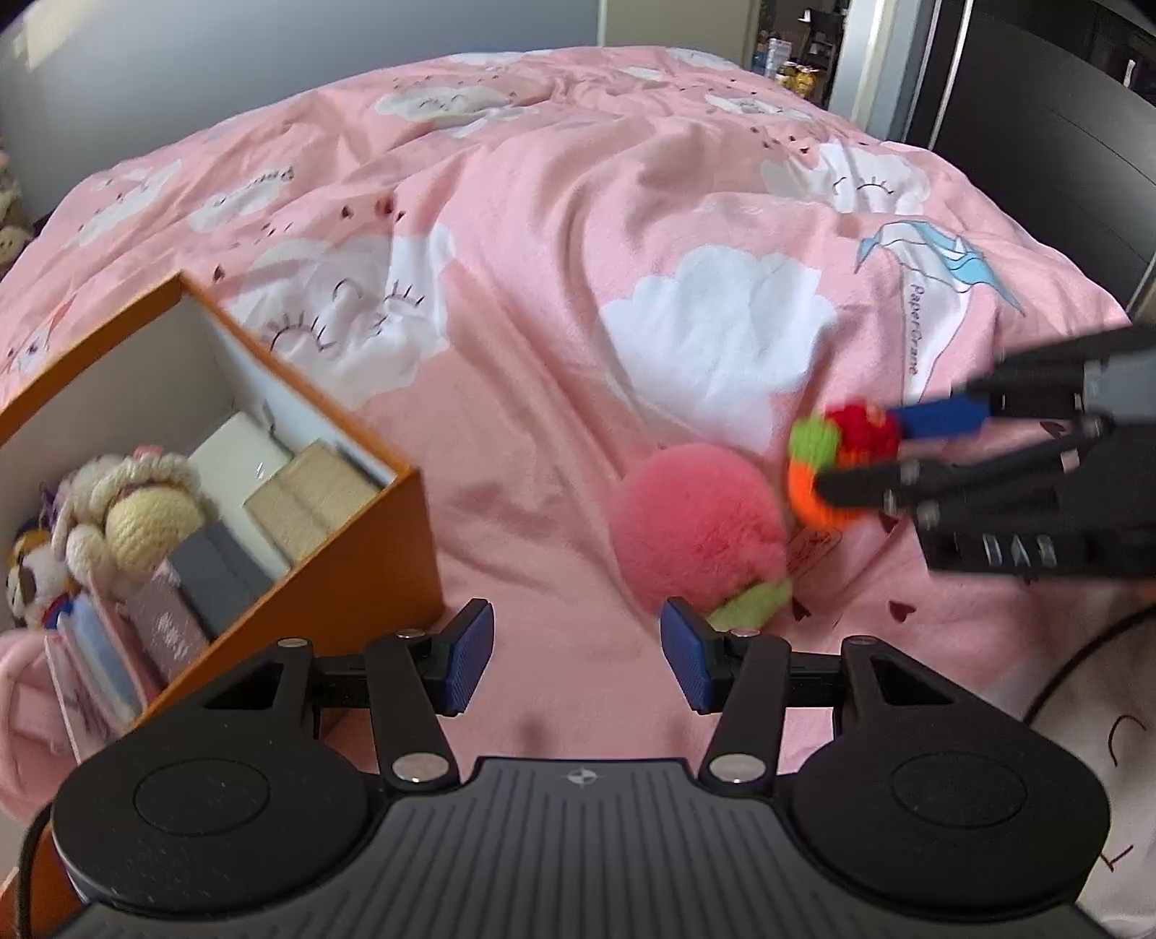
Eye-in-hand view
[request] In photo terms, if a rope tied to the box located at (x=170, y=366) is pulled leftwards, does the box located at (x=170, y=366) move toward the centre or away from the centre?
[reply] away from the centre
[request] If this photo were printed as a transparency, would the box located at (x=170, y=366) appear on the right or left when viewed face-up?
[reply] left
